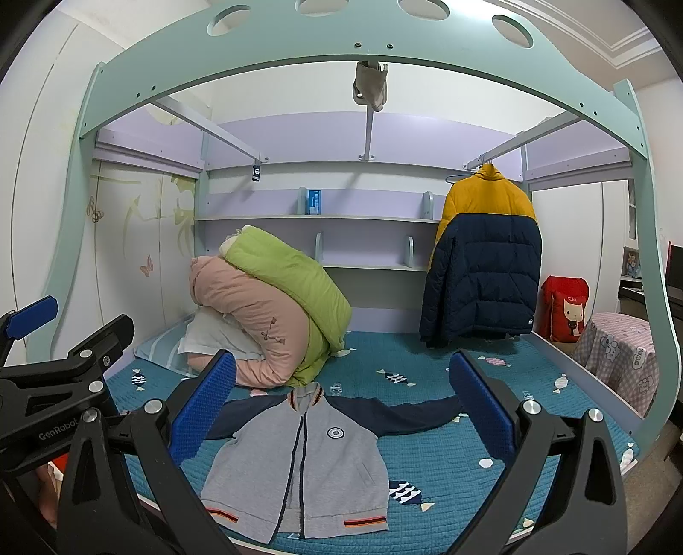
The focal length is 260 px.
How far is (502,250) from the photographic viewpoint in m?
1.036

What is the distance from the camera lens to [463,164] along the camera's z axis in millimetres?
1303

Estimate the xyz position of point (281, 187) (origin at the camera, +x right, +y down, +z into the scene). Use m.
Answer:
(-0.310, -0.570, 1.491)

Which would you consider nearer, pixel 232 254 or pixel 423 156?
pixel 232 254

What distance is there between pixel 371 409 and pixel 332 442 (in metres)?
0.209

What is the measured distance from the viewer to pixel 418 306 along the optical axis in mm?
1472

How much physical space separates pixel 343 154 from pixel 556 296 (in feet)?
5.289

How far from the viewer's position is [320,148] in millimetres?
1397

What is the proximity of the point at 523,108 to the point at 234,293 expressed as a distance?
2154 millimetres

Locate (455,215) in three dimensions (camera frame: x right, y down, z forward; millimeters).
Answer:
(561, -297, 1068)

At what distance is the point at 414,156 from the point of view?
1338mm

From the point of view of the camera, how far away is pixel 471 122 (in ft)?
4.098

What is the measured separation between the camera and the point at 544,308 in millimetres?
1302

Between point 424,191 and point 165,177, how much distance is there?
1.480 m

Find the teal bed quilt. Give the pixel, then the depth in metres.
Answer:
(448, 461), 0.543 metres

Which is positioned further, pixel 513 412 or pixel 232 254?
pixel 232 254

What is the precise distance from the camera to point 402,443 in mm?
644

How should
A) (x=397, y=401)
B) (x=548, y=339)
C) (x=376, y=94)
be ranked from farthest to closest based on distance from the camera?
(x=548, y=339), (x=397, y=401), (x=376, y=94)
